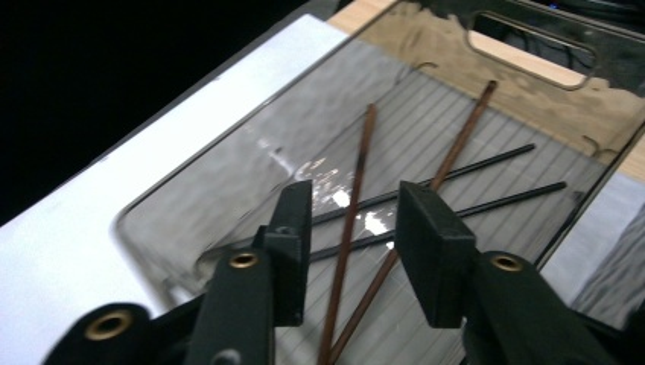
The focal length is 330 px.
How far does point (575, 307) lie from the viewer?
17.3 cm

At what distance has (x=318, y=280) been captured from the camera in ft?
0.676

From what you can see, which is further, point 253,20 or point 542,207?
point 253,20

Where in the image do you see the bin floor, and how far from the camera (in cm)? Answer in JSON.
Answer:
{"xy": [230, 189], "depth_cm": 21.1}

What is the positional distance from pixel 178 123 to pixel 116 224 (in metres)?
0.160

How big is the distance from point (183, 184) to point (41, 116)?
0.681 ft

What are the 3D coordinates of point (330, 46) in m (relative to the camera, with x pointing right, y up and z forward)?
(0.008, 0.133, 0.323)

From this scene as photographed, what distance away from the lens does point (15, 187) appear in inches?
11.56

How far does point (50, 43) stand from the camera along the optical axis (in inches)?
10.63

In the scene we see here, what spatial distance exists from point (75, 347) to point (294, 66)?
299mm

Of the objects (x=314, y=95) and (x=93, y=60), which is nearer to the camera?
(x=314, y=95)

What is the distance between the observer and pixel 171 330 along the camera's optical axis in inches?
2.48

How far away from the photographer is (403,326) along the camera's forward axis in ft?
0.607

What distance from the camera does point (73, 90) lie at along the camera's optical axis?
294 millimetres

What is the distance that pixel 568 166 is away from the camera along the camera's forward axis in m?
0.216

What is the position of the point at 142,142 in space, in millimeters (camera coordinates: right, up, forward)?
(-161, 36, 295)

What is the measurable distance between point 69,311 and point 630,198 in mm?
372

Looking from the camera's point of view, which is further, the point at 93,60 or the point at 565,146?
the point at 93,60
